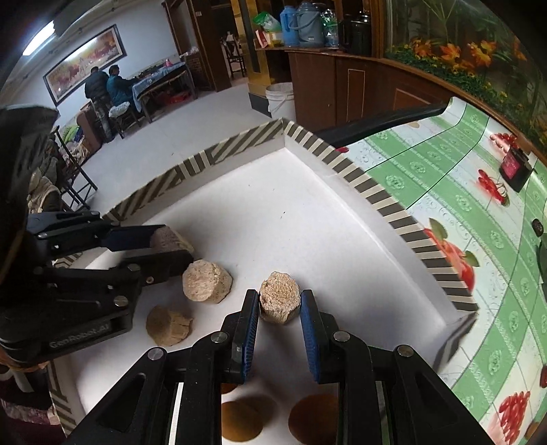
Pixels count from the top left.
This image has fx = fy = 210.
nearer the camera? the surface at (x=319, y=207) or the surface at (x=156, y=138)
The surface at (x=319, y=207), by the look of it.
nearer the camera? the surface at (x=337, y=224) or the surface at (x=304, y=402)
The surface at (x=304, y=402), by the look of it.
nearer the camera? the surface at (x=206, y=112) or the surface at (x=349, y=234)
The surface at (x=349, y=234), by the look of it.
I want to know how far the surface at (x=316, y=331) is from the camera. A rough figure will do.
Somewhere near 3 in.
